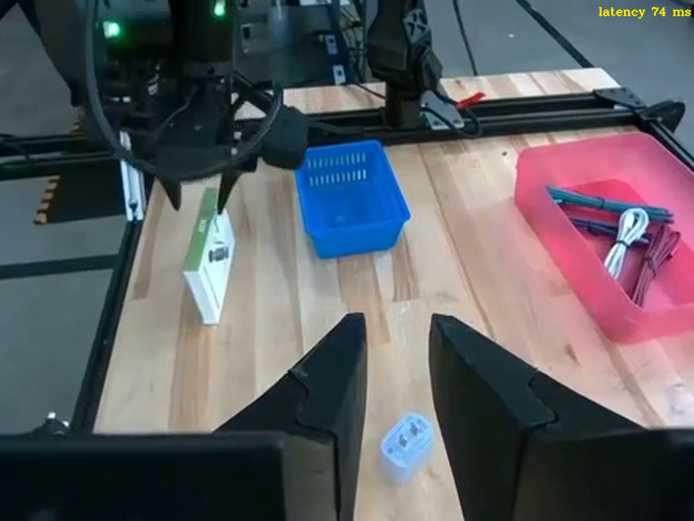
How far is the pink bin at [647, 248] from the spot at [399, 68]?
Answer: 0.367 metres.
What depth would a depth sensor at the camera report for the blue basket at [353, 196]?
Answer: 0.616 metres.
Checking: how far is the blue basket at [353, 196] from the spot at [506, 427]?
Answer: 0.561 metres.
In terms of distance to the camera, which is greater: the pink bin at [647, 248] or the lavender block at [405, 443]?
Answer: The pink bin.
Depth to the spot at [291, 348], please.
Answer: 0.464 metres.
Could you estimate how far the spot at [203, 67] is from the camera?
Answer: 0.349 metres.
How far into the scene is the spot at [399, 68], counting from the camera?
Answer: 0.597 metres.
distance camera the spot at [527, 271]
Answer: 0.520 metres.
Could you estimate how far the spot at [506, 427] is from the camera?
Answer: 0.065 metres.
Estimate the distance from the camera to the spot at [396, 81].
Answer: 0.626 metres.
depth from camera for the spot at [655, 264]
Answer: 0.500 metres.
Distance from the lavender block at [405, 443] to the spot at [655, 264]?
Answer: 0.352 metres.
